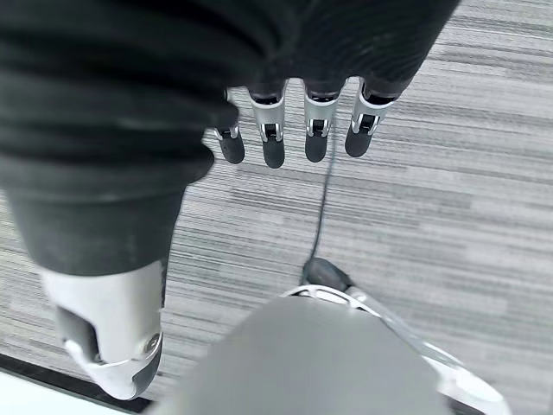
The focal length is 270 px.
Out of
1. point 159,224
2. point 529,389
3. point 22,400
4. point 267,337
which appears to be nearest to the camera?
point 159,224

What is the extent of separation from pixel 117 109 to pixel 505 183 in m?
0.70

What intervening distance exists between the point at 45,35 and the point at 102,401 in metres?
0.84

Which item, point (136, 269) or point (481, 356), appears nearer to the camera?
point (136, 269)

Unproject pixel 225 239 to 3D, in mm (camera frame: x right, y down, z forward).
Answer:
(-89, 47, 644)

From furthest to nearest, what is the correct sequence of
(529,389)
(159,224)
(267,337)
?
1. (529,389)
2. (267,337)
3. (159,224)

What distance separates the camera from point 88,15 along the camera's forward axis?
4.0cm

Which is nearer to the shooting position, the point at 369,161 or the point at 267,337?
the point at 267,337

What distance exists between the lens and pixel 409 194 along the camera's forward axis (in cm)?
56.1

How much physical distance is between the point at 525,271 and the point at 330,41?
67.8 cm

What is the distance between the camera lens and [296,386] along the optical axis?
0.449 feet

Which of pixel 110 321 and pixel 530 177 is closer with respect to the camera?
pixel 110 321

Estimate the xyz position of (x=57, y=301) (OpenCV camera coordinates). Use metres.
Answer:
(-0.053, 0.021, 0.070)

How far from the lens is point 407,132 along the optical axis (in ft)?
1.88

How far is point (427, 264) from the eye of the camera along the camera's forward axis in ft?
1.79

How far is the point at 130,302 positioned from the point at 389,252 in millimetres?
572

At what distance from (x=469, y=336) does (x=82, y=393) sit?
2.892 ft

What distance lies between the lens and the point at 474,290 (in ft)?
1.74

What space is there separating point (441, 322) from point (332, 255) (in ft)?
0.80

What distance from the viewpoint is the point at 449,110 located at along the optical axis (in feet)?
1.84

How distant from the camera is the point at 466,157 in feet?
1.80

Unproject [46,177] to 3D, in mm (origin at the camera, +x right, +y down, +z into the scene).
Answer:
(-40, -8, 50)

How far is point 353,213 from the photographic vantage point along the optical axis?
578 mm
